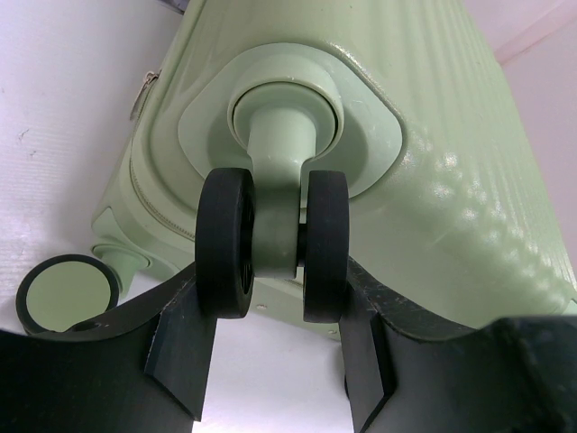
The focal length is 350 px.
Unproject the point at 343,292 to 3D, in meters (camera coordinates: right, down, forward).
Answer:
(0.017, 0.023, 0.109)

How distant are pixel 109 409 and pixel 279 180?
76mm

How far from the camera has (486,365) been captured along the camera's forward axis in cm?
4.1

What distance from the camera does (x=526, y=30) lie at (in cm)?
67.0

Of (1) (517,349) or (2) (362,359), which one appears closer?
(1) (517,349)

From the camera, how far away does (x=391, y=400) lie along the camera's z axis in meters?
0.069

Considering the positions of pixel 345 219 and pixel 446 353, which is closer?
pixel 446 353

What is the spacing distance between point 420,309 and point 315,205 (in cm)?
4.5

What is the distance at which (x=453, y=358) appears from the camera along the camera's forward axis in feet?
0.142

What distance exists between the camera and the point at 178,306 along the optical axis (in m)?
0.092

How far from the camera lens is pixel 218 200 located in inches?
4.26

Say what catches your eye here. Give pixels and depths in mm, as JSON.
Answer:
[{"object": "twin black wheel", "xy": [226, 244], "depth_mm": 106}]

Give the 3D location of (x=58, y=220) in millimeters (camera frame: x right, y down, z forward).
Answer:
(-185, 0, 277)

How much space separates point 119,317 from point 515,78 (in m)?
0.876

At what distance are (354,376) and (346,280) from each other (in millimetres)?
30

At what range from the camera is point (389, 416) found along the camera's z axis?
73 millimetres

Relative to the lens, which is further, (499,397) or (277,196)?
(277,196)

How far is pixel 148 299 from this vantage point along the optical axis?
0.092m
